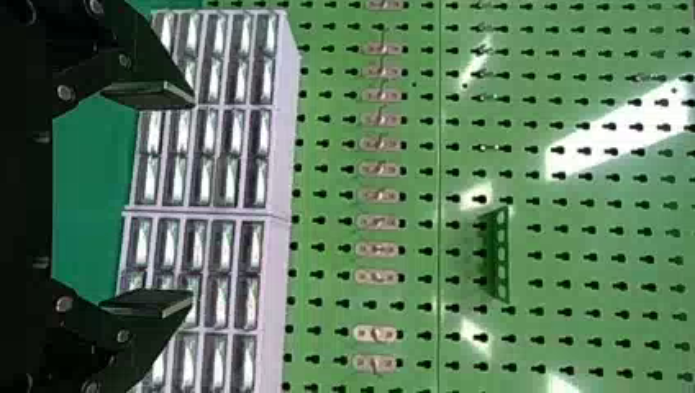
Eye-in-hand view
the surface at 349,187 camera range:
0.671 m.
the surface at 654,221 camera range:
0.641 m.
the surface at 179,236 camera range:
0.514 m.
